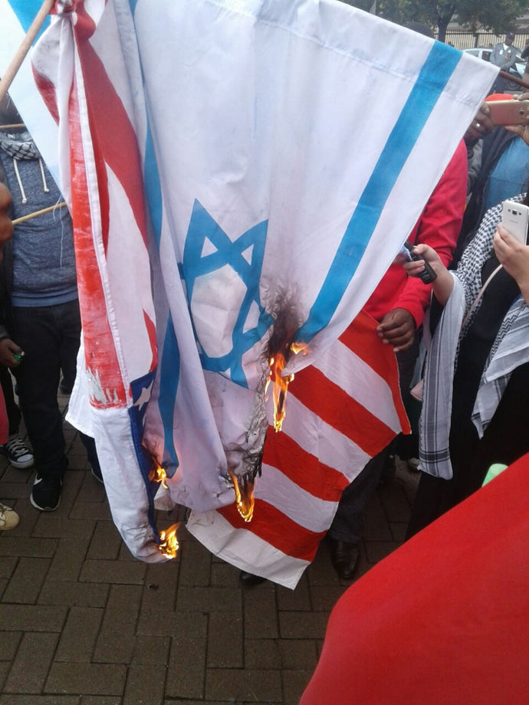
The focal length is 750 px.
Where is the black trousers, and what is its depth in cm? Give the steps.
Pixel: (372, 468)
Opposite edges: (342, 540), (417, 336)
Size in the image = √((417 - 342)² + (540 - 336)²) = 217 px
Actual size ≈ 76.0 cm
Distance = focal length · actual size / size in the image = 750 · 76.0 / 217 = 262.7 cm
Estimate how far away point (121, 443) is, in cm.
159.6
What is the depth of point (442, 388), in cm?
220.2
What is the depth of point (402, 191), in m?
1.69
